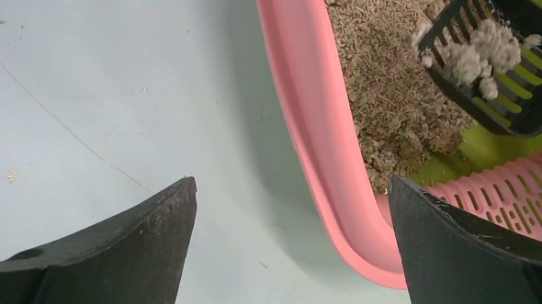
[request] is the black slotted scoop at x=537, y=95 on the gripper's right side
Answer yes or no.
[reply] Yes.
[request] How far back from the lens is the black slotted scoop?
[reply] Somewhere near 0.276 metres.
